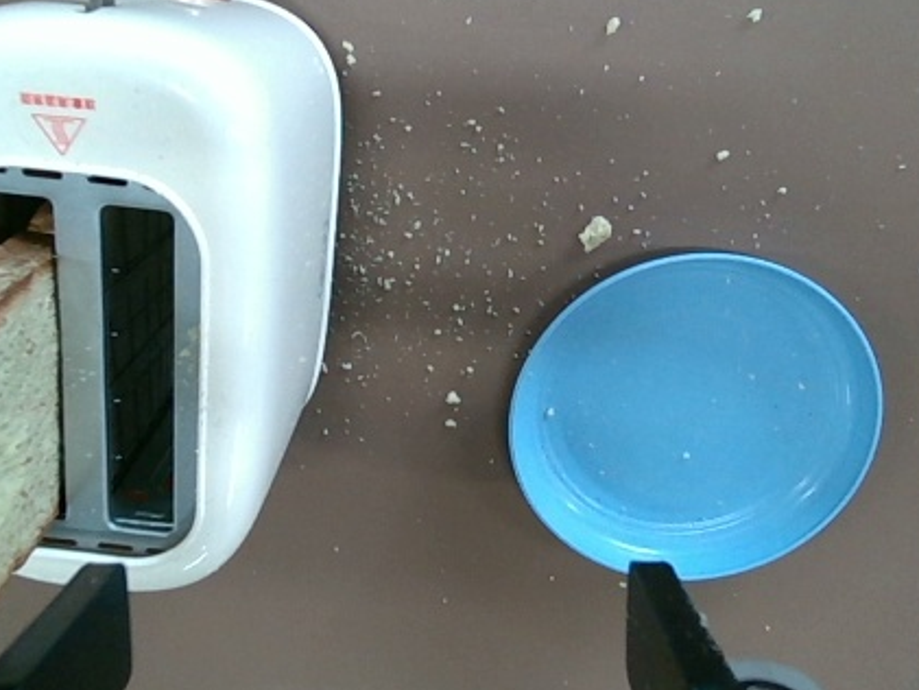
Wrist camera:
If only the left half of the picture were blacked out, would the toaster @ <164, 140> be mostly blacked out too? Answer in JSON.
=> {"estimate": "yes"}
With the camera's leftward direction counted as positive, is the sideways correction the gripper needs to line up with the toaster @ <164, 140> negative or positive? Answer in JSON.
=> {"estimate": "positive"}
If you stood in front of the camera looking at it, would the blue plate @ <699, 418> be on your left? Answer in JSON.
=> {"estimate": "yes"}
